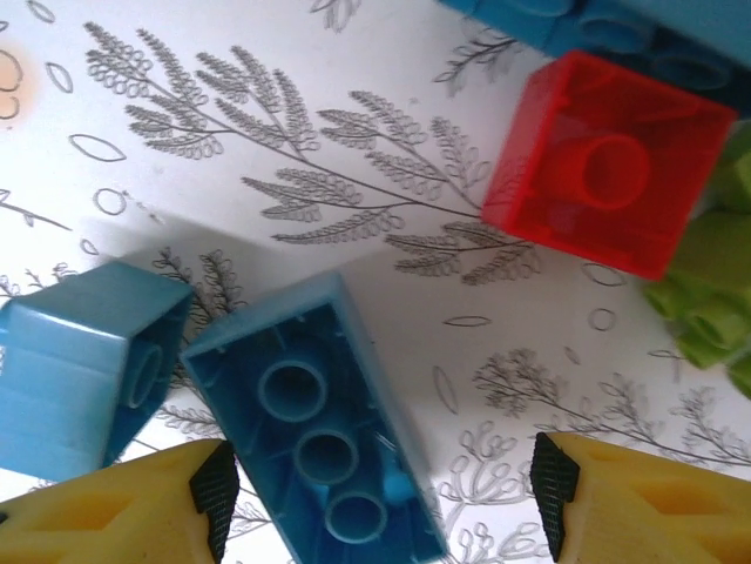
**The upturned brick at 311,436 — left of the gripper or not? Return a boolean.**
true

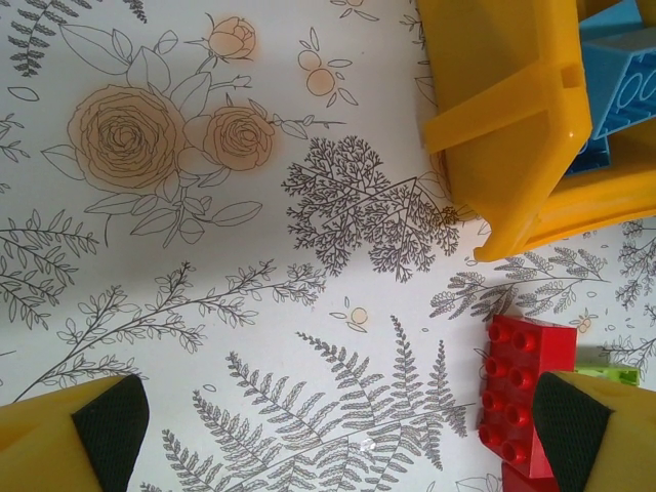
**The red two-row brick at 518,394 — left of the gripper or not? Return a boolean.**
false

